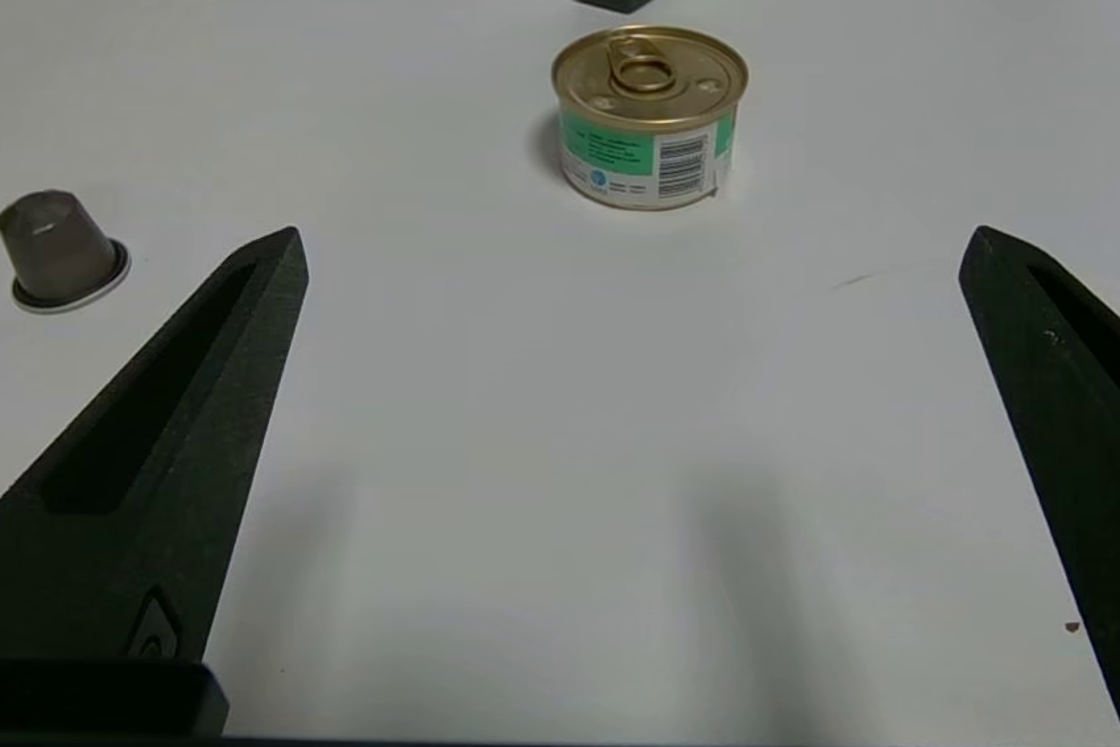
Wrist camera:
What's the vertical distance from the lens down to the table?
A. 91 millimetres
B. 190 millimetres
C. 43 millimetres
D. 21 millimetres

B. 190 millimetres

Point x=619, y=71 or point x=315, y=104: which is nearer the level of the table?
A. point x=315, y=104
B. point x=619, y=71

A. point x=315, y=104

